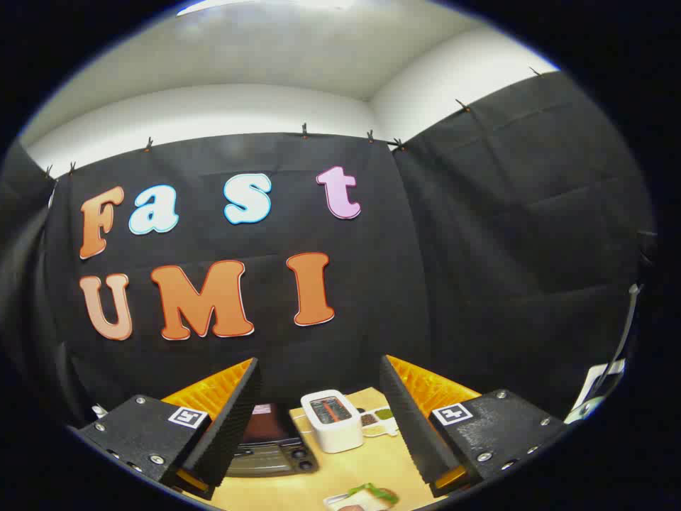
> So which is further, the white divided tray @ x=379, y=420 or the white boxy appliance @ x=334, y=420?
the white divided tray
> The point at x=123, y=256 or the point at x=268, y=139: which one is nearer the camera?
the point at x=123, y=256
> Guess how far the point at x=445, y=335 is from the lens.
0.909 m
